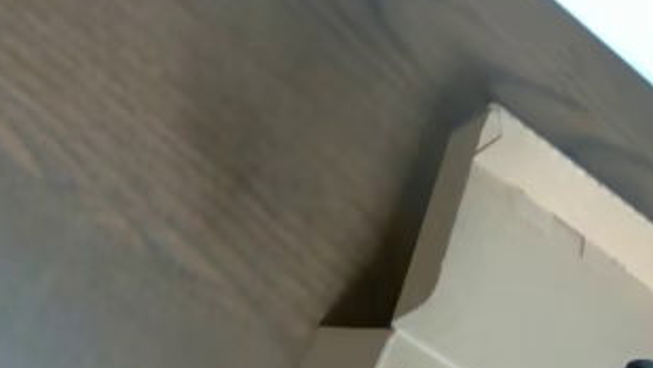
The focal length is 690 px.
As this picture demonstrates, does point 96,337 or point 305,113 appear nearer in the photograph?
point 96,337

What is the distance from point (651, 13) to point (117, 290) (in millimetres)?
444

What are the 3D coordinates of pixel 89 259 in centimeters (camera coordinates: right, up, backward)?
(-13.5, -4.3, -38.7)

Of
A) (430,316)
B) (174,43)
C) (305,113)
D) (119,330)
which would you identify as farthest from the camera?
(305,113)

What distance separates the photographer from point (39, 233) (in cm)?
37.8

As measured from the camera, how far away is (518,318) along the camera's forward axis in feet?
1.292

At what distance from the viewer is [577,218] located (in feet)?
1.445

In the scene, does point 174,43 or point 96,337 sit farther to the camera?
point 174,43

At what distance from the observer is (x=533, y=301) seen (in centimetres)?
40.5

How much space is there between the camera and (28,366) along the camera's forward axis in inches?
14.39

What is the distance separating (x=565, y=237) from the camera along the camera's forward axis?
0.441m

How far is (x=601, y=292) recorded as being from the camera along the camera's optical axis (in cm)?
43.7

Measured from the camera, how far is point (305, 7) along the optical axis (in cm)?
47.0

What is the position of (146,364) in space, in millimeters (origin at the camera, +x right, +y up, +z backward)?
(-103, -103, -390)

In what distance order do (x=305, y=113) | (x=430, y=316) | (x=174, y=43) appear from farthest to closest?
(x=305, y=113)
(x=174, y=43)
(x=430, y=316)

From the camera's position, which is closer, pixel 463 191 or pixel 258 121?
pixel 463 191

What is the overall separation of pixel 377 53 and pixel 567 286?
0.651 ft

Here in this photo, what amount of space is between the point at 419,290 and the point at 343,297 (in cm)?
10.8

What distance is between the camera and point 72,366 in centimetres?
37.4

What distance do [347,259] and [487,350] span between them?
0.113 meters

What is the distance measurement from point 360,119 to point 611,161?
0.222 m

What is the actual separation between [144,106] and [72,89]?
0.043m

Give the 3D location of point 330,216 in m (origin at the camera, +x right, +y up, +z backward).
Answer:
(0.002, -0.021, -0.451)
